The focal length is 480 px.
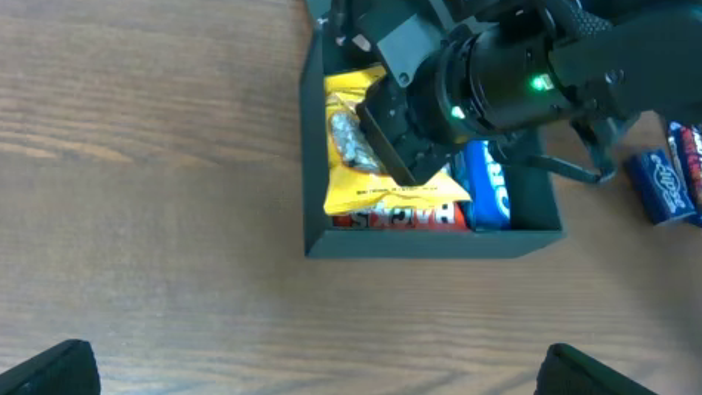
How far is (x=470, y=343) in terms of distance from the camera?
423 mm

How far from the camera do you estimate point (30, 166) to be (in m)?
0.38

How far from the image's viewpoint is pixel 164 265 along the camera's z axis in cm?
37.8

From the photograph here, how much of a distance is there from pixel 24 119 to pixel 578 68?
41.9 centimetres

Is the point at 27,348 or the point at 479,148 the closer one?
the point at 27,348

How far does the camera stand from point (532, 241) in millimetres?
404

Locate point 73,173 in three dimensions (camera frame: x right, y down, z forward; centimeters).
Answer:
(-23.3, -2.0, 38.4)

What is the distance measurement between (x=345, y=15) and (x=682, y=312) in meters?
0.45

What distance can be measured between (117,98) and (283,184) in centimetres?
17.0

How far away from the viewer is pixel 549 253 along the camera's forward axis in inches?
18.83

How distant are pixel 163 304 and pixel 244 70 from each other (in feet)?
0.77

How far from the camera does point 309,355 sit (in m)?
0.38

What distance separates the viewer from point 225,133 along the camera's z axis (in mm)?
435

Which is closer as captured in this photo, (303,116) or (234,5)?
(303,116)

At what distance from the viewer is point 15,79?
1.314 feet

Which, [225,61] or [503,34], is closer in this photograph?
[503,34]

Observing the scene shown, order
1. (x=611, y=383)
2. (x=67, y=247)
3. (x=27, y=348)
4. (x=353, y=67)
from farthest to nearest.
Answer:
1. (x=353, y=67)
2. (x=67, y=247)
3. (x=27, y=348)
4. (x=611, y=383)

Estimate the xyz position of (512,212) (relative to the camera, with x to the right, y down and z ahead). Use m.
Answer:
(0.148, 0.014, 0.457)

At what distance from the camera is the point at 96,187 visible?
386 mm

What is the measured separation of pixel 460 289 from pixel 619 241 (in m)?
0.19

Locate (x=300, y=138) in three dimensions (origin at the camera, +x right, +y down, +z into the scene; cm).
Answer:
(-4.8, -5.6, 45.3)

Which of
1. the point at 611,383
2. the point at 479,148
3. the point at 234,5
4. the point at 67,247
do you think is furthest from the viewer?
the point at 234,5

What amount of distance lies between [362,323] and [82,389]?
33.0 cm
